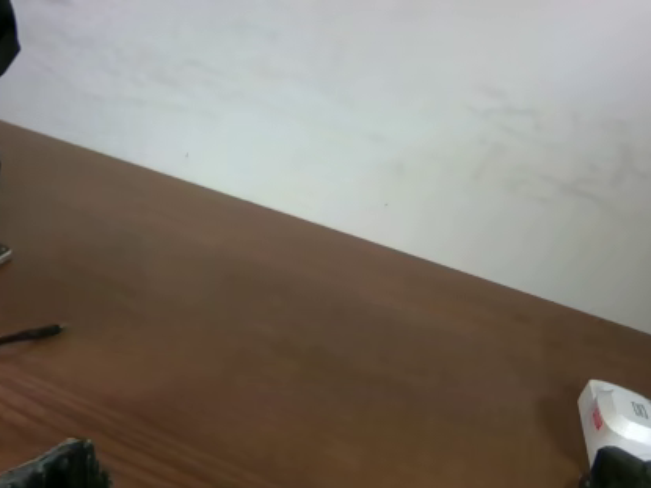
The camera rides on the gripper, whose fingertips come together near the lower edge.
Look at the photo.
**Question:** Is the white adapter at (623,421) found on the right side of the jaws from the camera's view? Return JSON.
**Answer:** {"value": true}

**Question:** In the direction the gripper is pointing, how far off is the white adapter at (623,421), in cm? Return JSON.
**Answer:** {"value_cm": 19.7}

